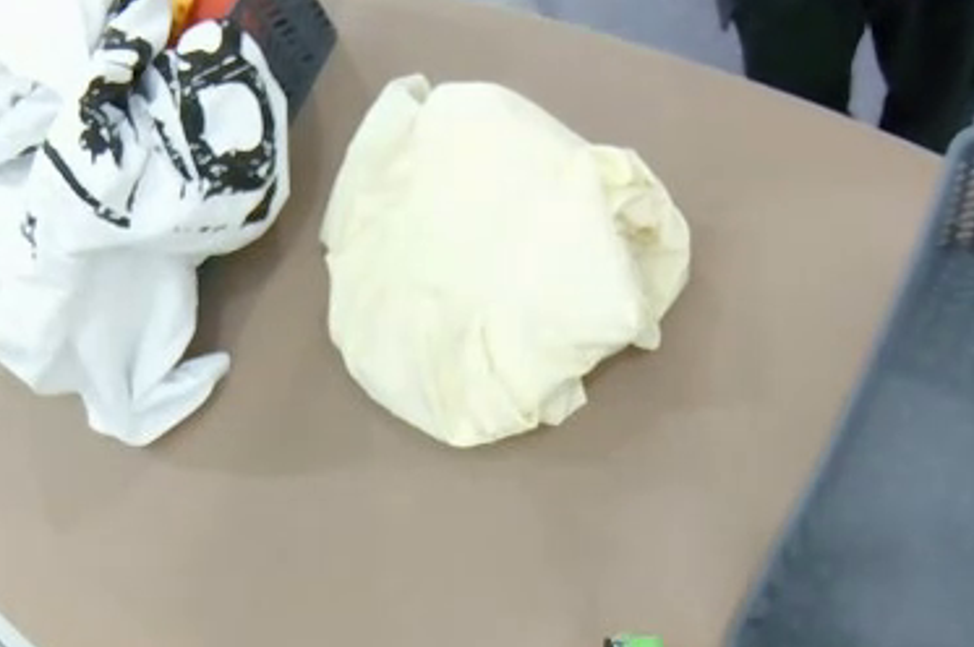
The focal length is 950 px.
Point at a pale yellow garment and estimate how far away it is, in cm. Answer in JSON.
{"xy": [507, 251], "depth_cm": 54.0}
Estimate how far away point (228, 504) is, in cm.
65.1
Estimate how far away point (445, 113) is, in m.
0.569
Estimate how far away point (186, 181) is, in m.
0.552
